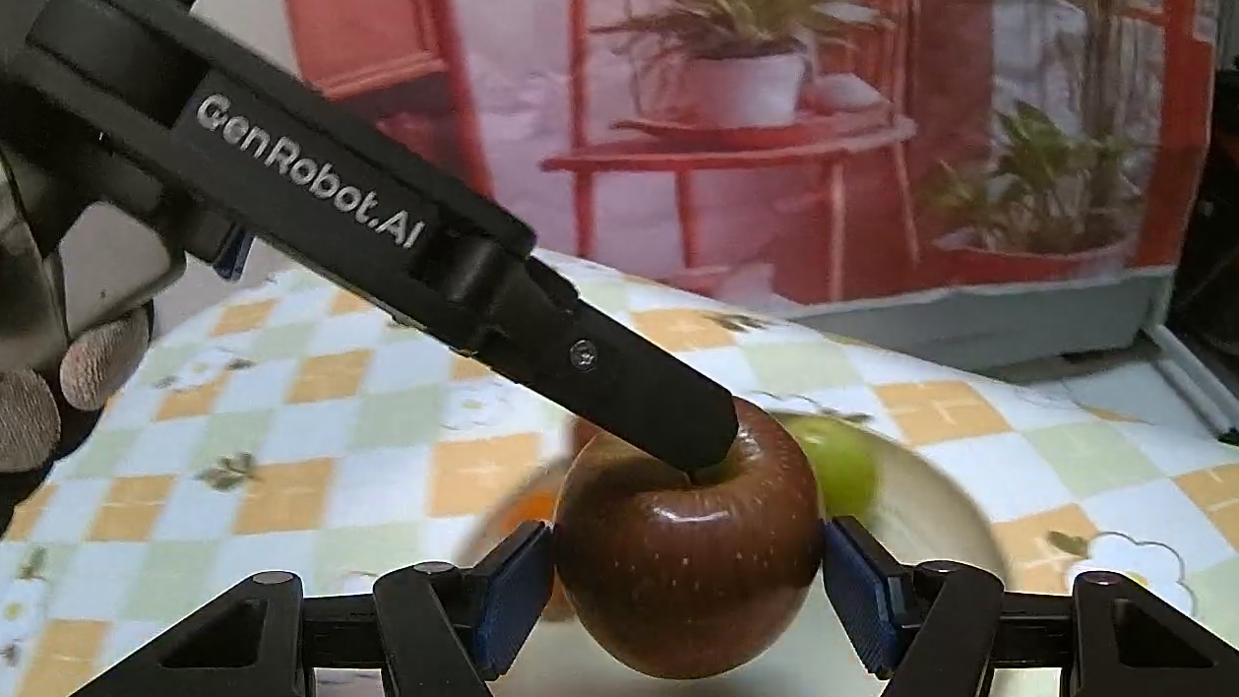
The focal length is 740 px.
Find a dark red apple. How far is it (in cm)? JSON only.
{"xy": [681, 575], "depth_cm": 12.8}
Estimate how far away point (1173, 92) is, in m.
0.834
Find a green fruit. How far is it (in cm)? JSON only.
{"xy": [839, 451], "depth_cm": 25.7}
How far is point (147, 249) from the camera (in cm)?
10.9
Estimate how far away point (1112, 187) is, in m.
0.919
